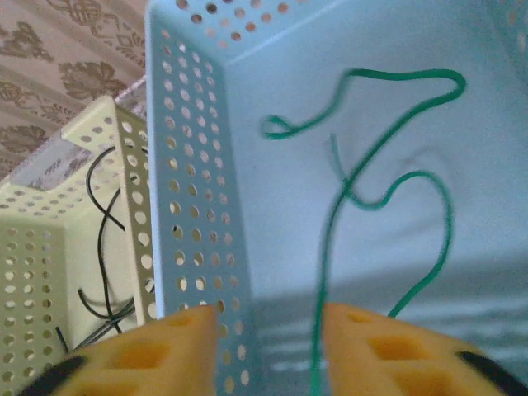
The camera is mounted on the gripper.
Input: Which side, left or right, should the arm veer to avoid clipping the pale yellow basket at 48,227?
Output: Right.
Input: For the part of the pale yellow basket at 48,227 to be kept by the crop, which half of the frame should be trimmed off, right or left?
Output: Right.
